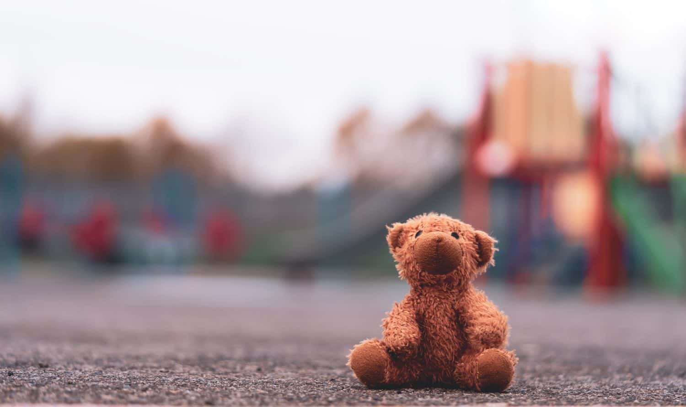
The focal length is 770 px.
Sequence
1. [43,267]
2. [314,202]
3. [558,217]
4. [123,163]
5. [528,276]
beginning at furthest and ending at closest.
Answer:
[123,163], [314,202], [43,267], [558,217], [528,276]

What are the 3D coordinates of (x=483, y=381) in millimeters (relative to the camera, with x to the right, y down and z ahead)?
(502, 635, 2729)

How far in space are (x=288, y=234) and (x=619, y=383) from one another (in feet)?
76.3

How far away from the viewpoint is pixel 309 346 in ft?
16.1

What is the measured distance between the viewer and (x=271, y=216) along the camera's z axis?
26.8m

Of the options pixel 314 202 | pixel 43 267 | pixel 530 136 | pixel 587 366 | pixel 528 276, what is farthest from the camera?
pixel 314 202

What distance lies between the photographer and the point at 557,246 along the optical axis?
51.1ft

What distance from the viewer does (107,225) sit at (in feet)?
68.2

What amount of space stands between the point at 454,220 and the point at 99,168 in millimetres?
39564

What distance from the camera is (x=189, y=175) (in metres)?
28.5

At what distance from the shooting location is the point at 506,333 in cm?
287

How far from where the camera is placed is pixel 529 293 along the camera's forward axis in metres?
12.2

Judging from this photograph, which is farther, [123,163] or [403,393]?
[123,163]

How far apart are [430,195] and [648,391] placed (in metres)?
17.3

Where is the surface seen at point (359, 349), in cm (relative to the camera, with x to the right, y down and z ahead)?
(6, 53, 279)

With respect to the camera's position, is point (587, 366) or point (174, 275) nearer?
point (587, 366)

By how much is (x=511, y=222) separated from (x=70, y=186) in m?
15.3

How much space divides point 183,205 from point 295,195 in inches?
226

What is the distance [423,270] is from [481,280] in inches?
434

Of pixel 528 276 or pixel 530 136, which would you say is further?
pixel 528 276

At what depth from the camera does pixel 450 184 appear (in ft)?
67.3

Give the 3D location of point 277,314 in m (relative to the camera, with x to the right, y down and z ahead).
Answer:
(-0.73, 1.23, 8.48)

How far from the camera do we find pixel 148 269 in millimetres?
21578
